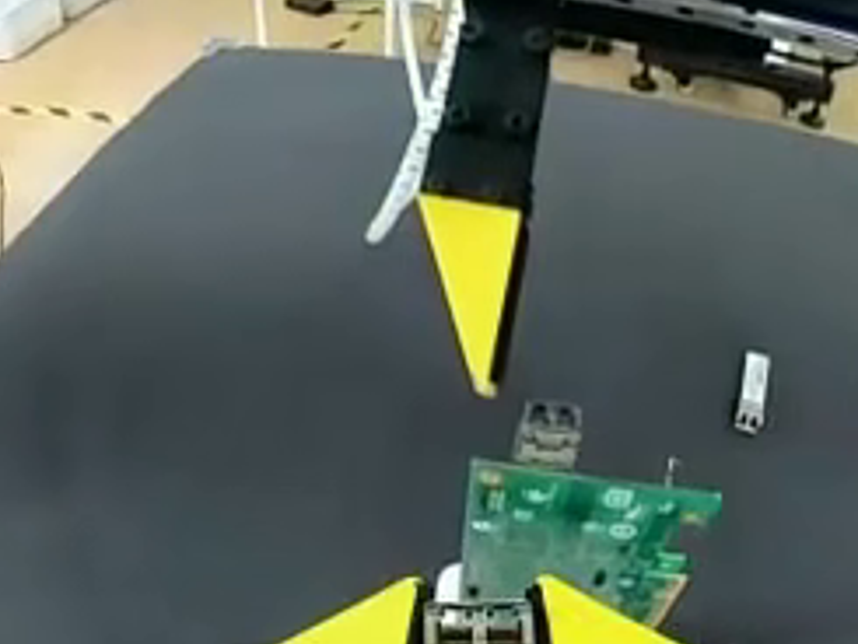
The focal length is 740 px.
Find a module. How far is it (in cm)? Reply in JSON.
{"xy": [572, 526], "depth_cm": 19.7}
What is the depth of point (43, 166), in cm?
184.5
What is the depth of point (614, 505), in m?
0.187
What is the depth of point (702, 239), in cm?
50.9
